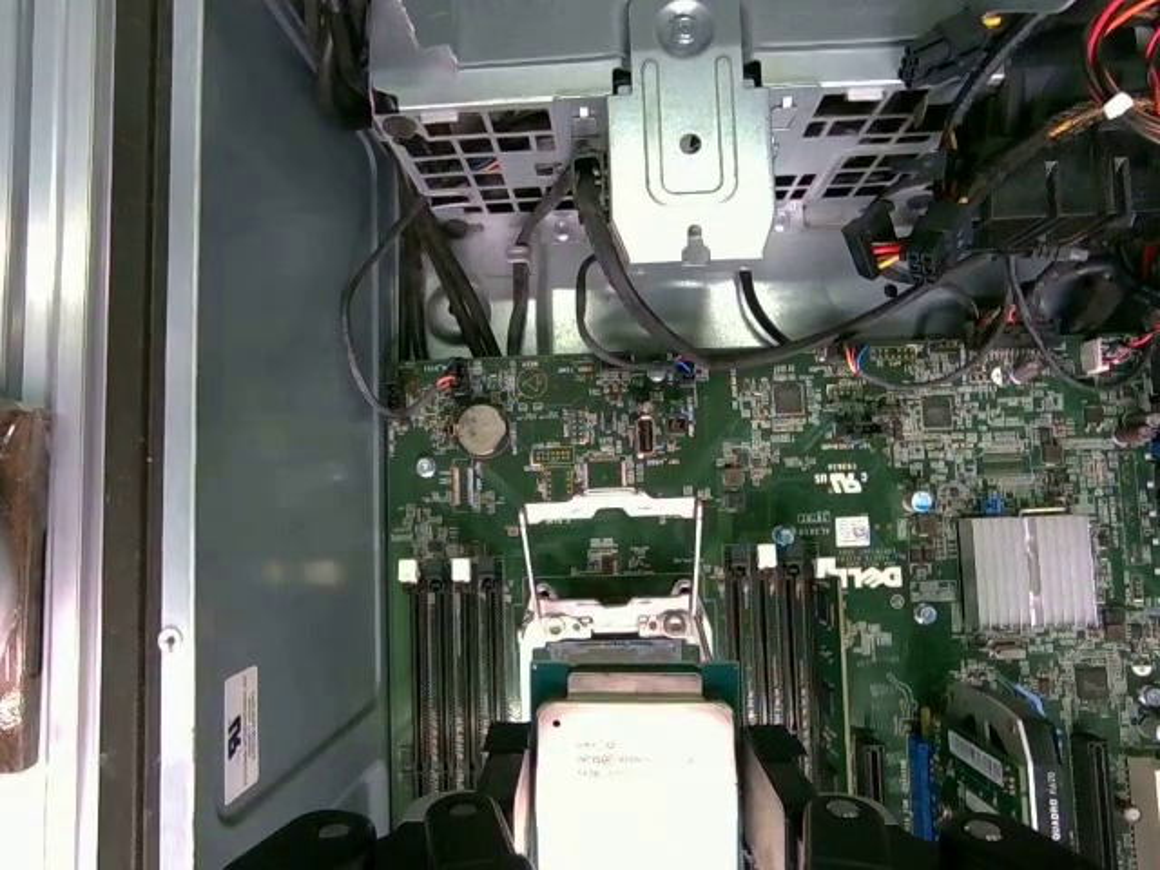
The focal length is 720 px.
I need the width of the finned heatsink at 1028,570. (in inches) Around 1.9 inches
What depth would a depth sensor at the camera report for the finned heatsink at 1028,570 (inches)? Around 10.5 inches
